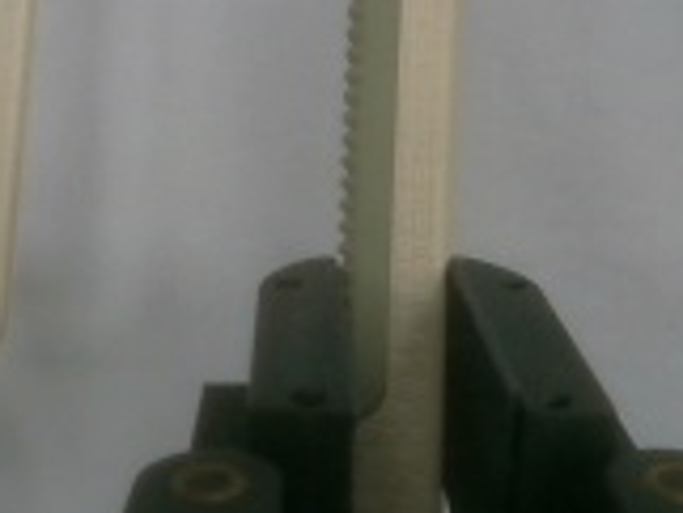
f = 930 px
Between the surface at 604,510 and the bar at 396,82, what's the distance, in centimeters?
4.8 centimeters.
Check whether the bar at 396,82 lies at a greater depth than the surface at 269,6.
Nope.
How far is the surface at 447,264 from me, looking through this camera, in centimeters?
9.6 centimeters.
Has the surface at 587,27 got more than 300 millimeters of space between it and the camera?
Nope.
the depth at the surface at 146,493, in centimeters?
6.8 centimeters.
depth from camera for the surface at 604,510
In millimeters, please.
69 millimeters.
